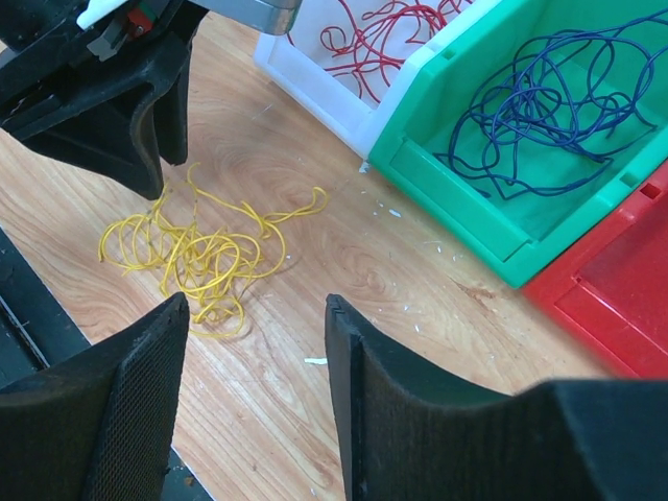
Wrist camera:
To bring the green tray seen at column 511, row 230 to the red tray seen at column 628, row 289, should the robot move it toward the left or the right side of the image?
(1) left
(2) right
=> 2
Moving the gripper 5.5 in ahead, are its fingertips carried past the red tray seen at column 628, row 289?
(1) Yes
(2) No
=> 1
